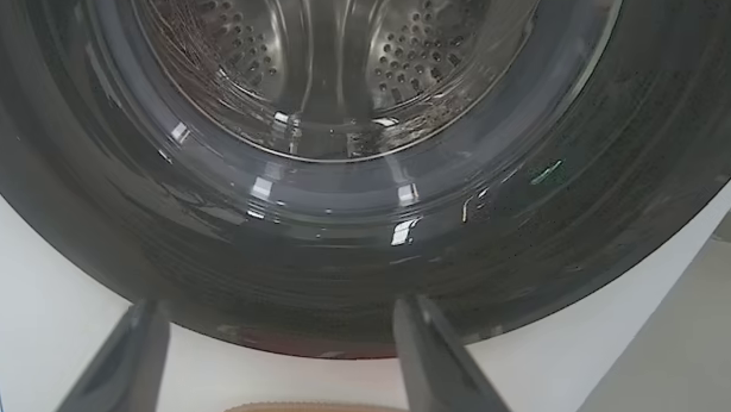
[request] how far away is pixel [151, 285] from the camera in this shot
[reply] Pixel [151, 285] sits about 390 millimetres away.
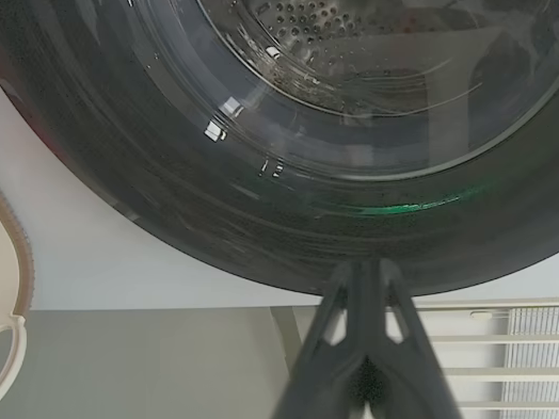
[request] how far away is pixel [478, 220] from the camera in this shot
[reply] Pixel [478, 220] sits about 372 millimetres away.
